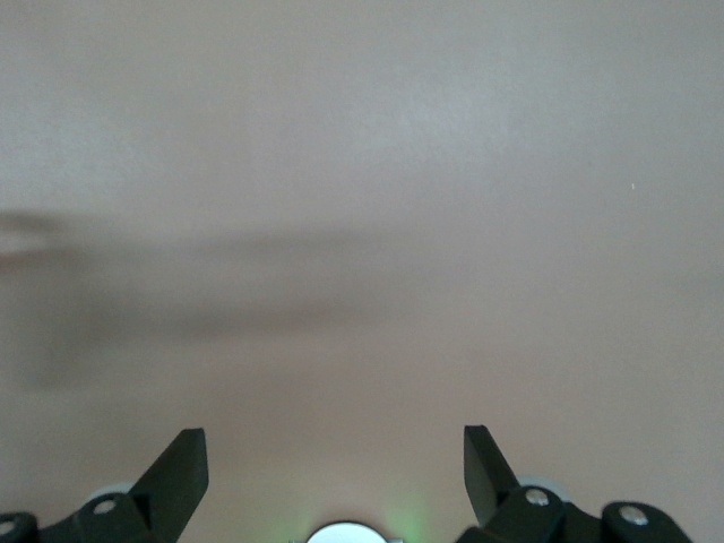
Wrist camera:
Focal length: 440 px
distance camera to pixel 71,225 (millimeters): 606
pixel 10,319 z distance from camera (millimeters): 641
pixel 55,20 camera depth (millimeters): 542
pixel 537,123 depth (from camera) (millimeters): 556
range pixel 537,123 to pixel 171,294 (millimeters): 551
pixel 40,490 vs pixel 551,18 nearer: pixel 551,18
